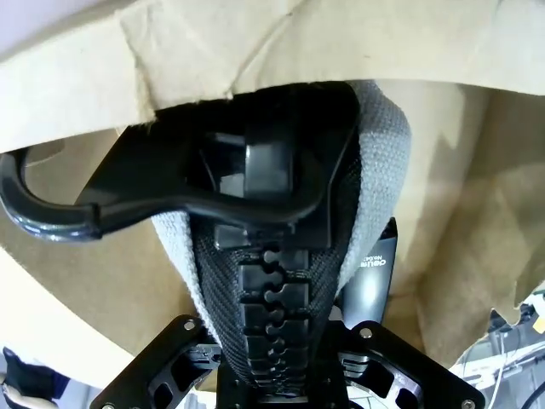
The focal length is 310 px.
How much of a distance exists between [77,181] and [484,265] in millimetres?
188

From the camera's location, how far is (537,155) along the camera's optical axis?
0.276 ft

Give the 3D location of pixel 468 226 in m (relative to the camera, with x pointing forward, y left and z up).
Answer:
(0.144, -0.106, -0.008)

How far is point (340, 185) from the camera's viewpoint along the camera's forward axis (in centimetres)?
6.4

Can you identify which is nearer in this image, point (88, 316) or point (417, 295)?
point (88, 316)

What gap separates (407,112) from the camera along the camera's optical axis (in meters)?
0.124

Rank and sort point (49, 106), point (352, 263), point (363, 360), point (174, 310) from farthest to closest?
point (174, 310) → point (363, 360) → point (352, 263) → point (49, 106)

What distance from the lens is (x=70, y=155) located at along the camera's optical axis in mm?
102

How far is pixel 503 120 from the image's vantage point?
4.10 inches

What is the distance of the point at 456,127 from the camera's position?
125 millimetres

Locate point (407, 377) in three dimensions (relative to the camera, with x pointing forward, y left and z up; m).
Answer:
(0.083, -0.043, -0.053)

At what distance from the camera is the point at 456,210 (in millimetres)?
158

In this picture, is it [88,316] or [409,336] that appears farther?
[409,336]

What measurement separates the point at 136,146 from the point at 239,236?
30 millimetres

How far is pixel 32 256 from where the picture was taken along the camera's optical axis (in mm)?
84

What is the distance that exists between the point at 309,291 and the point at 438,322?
0.161 metres

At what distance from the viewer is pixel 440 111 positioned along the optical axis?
0.393 feet

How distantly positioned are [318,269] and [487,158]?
0.114 meters

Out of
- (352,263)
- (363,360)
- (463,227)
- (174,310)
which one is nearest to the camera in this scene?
(352,263)

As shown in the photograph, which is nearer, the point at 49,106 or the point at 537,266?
the point at 49,106

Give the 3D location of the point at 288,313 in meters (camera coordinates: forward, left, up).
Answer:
(0.070, -0.004, -0.024)

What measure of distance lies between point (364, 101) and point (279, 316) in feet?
0.176

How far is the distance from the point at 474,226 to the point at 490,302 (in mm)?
41
